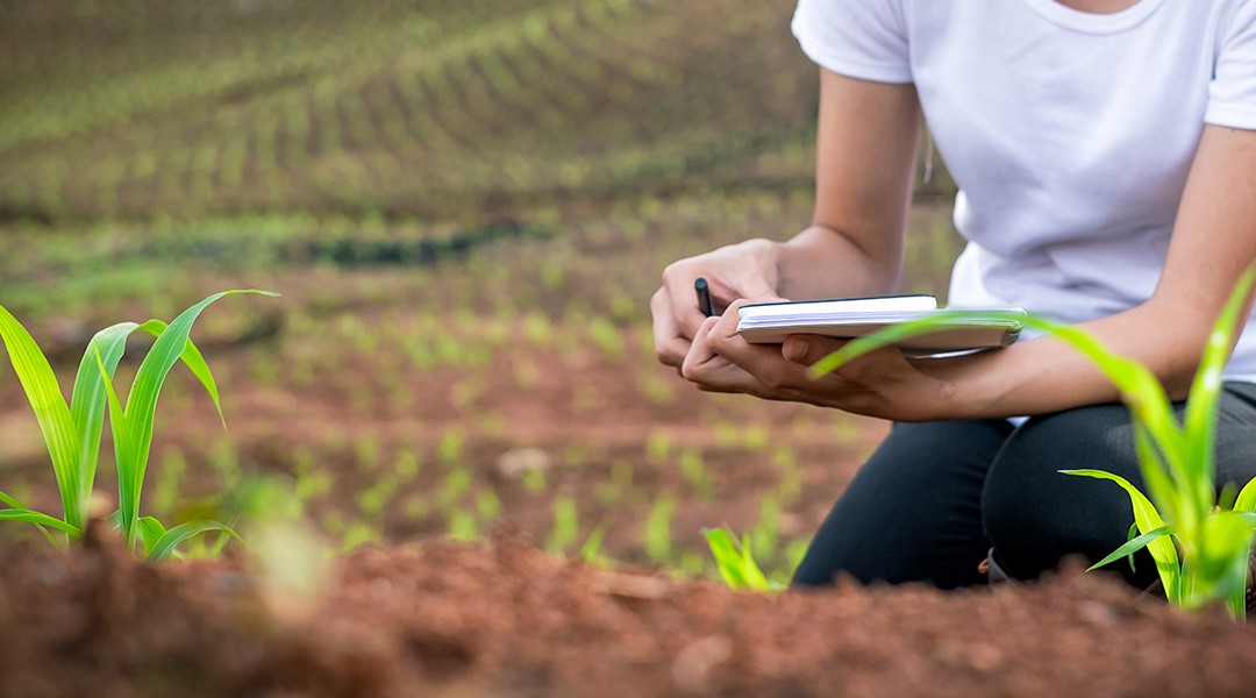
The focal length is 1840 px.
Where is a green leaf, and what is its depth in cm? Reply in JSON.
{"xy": [145, 408], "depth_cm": 104.7}
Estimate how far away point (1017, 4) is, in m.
1.316
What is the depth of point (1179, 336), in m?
1.206
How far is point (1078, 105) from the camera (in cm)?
131.2
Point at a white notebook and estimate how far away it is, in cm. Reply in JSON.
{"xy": [880, 319], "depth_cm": 108.0}
